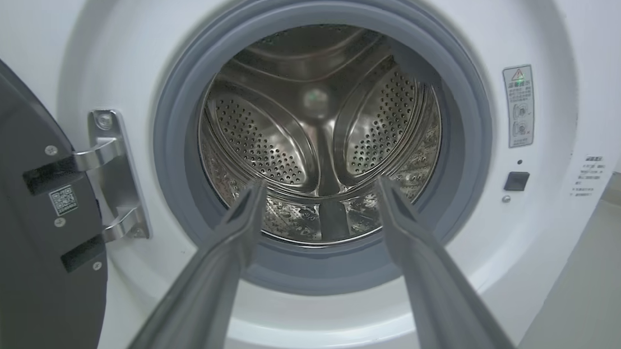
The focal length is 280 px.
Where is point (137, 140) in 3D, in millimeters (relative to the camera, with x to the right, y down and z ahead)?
(-168, -33, 276)

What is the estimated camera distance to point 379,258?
0.37m

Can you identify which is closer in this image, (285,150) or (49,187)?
(49,187)

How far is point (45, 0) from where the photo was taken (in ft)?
0.68

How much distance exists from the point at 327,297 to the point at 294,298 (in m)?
0.04

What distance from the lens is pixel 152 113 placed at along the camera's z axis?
0.869ft

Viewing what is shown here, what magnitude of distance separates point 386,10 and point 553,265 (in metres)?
0.36

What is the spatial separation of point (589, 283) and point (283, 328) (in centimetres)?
92.5

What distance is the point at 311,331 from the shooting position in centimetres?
39.7

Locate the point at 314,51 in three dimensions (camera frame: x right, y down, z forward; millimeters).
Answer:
(8, -259, 579)

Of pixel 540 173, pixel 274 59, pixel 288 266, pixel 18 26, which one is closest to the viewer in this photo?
pixel 18 26

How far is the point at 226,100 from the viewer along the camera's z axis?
64.1 centimetres

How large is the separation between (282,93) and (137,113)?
15.49 inches

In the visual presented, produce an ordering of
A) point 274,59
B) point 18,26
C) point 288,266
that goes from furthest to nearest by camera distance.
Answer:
point 274,59
point 288,266
point 18,26

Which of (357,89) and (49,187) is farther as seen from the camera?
(357,89)

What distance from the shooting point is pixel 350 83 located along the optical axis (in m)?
0.62

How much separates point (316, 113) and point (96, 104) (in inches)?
17.70

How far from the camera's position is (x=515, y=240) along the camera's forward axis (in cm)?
32.1

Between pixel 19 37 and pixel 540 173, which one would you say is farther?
pixel 540 173

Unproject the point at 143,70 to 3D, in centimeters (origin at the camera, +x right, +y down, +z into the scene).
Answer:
(-14.7, -9.2, 24.7)

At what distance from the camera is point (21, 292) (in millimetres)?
210

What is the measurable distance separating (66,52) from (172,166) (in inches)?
4.85

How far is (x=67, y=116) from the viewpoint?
252mm
